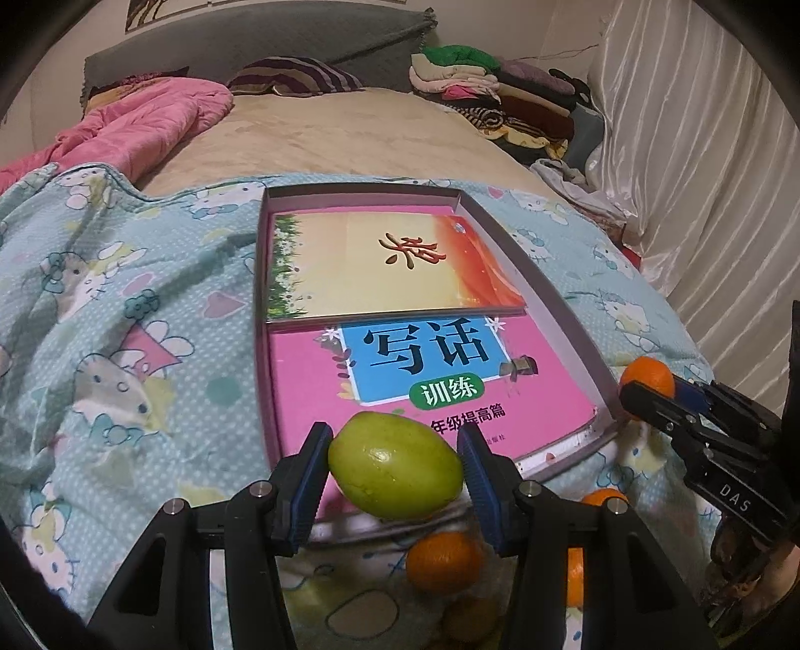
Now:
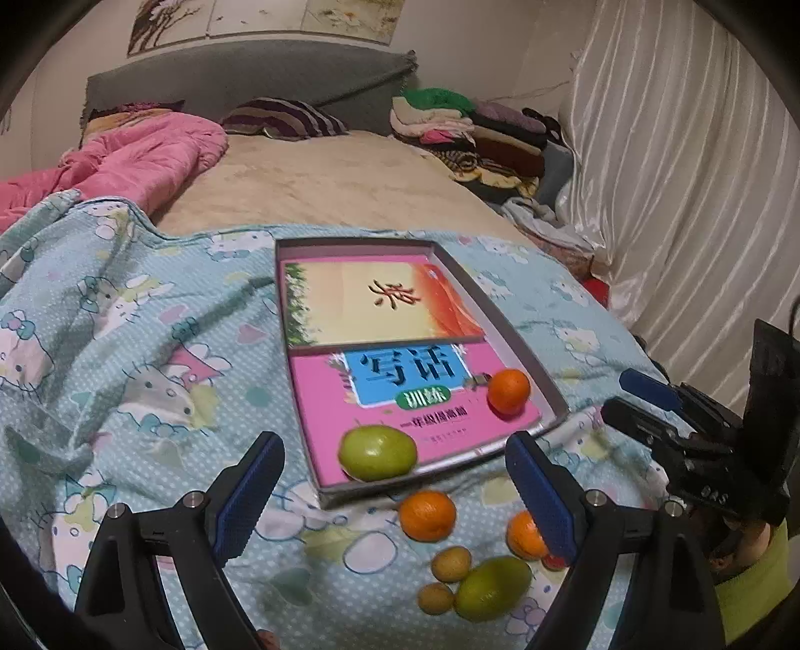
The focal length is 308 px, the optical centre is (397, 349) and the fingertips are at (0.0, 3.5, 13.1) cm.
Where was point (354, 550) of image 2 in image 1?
[341, 613]
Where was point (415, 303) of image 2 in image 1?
[438, 262]
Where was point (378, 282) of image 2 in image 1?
[391, 236]
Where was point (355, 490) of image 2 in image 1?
[344, 537]
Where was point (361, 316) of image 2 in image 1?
[367, 278]
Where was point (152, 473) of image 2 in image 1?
[93, 496]
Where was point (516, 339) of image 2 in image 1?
[565, 312]
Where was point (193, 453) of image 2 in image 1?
[147, 465]
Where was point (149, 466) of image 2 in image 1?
[91, 487]
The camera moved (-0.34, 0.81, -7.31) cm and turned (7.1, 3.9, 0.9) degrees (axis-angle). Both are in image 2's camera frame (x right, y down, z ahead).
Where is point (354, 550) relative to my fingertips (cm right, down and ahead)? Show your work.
Same point in image 1: (341, 613)
Lens distortion: too large to triangulate
Estimated depth ≈ 15.0 cm
Right of the camera ≈ -2.5 cm
Down from the camera ≈ 11.6 cm
Offset = (right, down, depth) - fingertips = (-2.5, 11.6, 15.0) - (0.0, 3.5, 13.1) = (-2.5, 8.1, 1.9) cm
Would the fingertips close on that exact spot? no
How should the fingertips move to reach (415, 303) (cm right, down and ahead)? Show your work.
Same point in image 1: (438, 262)
Lens distortion: small
With the camera's turn undone = (438, 262) rotated by (-7.1, -3.9, -0.9) degrees = (415, 302)
Parallax in y = 302 - 303 = -1 px, too small to triangulate
Estimated depth ≈ 33.7 cm
Right of the camera ≈ 2.0 cm
Down from the camera ≈ -5.2 cm
Offset = (right, down, depth) - fingertips = (2.0, -5.2, 33.7) - (0.0, 3.5, 13.1) = (2.0, -8.7, 20.6) cm
Would the fingertips close on that exact spot? no
